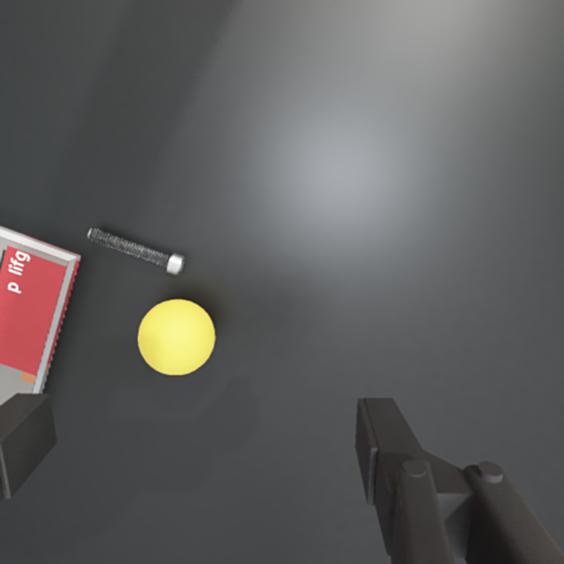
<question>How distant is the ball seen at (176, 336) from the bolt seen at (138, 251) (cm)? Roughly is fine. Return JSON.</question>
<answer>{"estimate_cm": 6}</answer>
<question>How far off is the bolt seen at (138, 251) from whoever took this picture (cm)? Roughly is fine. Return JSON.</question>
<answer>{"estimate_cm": 26}</answer>
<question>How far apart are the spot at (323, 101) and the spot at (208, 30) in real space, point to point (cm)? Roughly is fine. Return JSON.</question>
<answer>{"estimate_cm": 7}</answer>
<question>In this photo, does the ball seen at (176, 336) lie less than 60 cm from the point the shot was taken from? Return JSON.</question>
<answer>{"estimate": true}</answer>
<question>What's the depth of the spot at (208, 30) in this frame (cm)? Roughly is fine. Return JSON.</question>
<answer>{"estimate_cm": 24}</answer>
